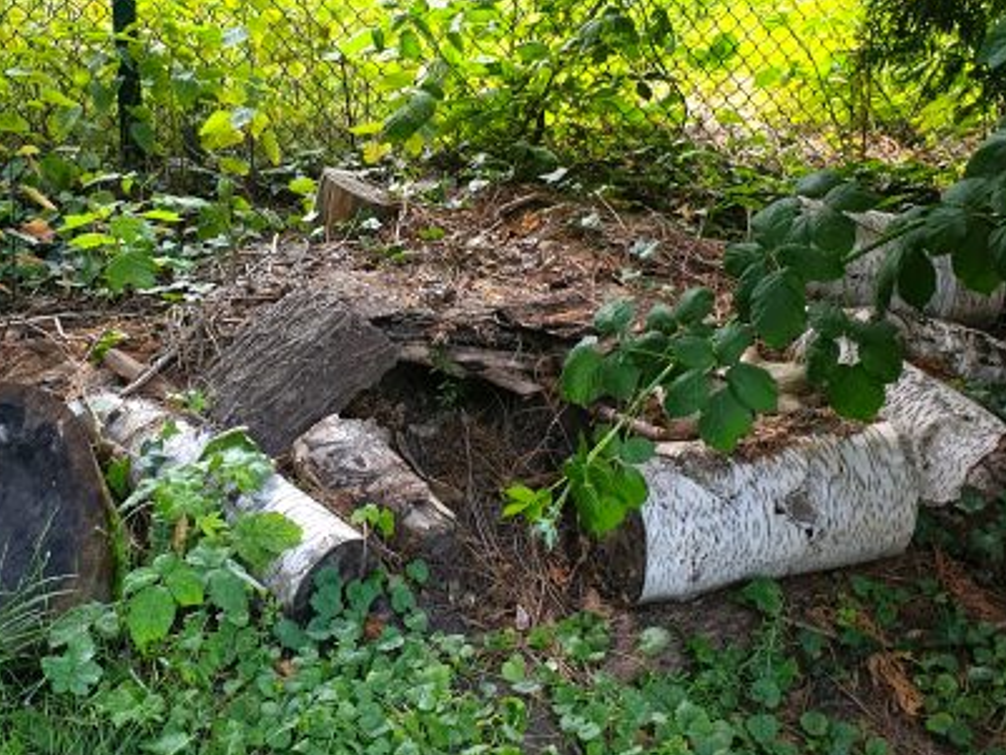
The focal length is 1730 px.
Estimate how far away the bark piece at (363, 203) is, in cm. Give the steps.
Opposite edges: (315, 202), (401, 203)
Physical span ≈ 24.9 cm
Span in the image = √((401 − 315)² + (203 − 202)²) = 86 px
Distance from the camera = focal length × physical span ÷ span in the image = 1730 × 24.9 ÷ 86 = 500.9 cm
